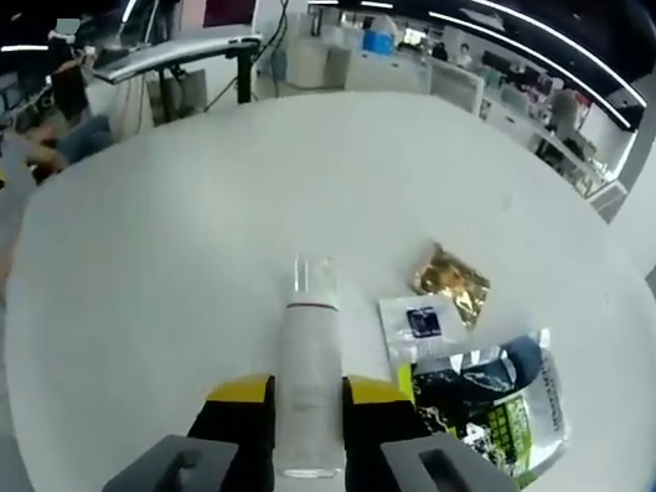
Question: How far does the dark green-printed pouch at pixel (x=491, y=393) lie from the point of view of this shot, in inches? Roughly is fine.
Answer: 5 in.

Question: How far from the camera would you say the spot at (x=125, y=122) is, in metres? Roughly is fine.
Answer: 1.14 m.

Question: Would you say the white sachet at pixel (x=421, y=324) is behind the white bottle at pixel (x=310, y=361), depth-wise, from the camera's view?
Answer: Yes.

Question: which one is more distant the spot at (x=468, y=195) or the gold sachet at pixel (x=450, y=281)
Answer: The spot at (x=468, y=195).

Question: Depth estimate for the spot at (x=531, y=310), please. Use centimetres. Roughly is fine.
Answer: 19 cm.

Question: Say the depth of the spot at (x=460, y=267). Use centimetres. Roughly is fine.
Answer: 21 cm.

